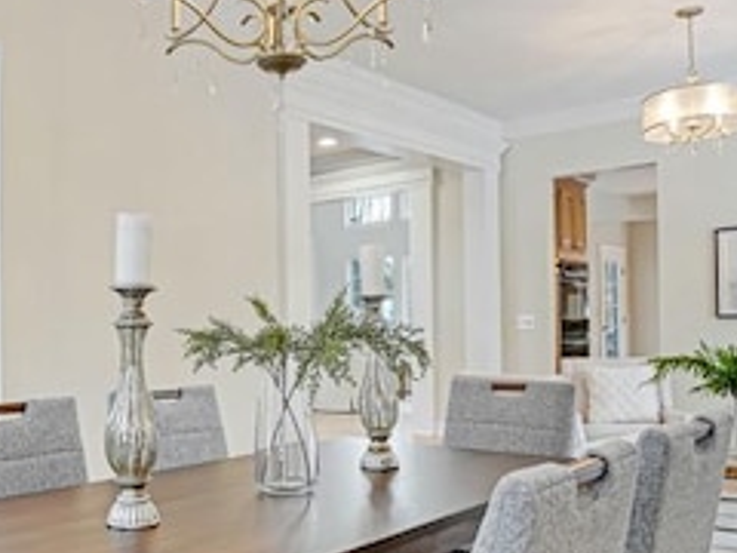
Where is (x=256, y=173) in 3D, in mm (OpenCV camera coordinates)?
(-652, -562, 4659)

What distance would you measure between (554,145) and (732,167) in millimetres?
1276

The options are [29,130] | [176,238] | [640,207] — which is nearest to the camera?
[29,130]

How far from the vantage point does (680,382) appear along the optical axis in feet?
21.4

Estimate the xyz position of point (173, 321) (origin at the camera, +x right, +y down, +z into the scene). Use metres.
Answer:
(-1.00, 0.23, 4.12)

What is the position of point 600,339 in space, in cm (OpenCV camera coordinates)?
(208, 62, 832)

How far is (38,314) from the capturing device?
3.43 m

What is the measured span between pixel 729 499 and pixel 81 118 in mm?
4169

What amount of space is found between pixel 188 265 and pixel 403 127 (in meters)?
2.40

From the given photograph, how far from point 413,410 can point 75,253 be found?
484cm

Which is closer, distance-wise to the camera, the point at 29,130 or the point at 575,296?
the point at 29,130

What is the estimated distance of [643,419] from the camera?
568 centimetres

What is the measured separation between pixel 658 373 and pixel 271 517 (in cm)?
419

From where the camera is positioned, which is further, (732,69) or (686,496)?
(732,69)

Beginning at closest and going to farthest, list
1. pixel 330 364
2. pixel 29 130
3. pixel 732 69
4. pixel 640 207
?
pixel 330 364, pixel 29 130, pixel 732 69, pixel 640 207

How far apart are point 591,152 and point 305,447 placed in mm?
5402

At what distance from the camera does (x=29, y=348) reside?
3.38 metres

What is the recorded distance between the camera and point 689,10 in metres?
5.00

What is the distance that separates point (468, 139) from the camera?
6881mm

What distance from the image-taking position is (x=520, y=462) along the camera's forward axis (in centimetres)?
245

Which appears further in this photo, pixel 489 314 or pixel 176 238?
pixel 489 314

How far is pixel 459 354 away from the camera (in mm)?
7601

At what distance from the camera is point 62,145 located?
3.59 meters
